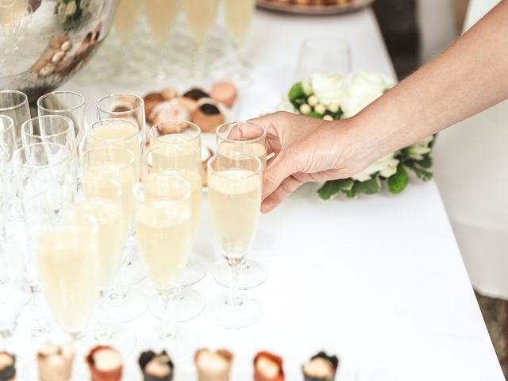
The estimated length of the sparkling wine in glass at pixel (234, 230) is 6 inches.
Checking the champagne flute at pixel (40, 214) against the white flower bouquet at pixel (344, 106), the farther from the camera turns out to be the white flower bouquet.
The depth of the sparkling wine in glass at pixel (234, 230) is 39 inches.
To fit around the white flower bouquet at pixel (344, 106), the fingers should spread 7 inches.
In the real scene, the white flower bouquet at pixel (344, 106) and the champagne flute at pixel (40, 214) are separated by 18 inches, point to point.
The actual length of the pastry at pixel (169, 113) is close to 2 inches.
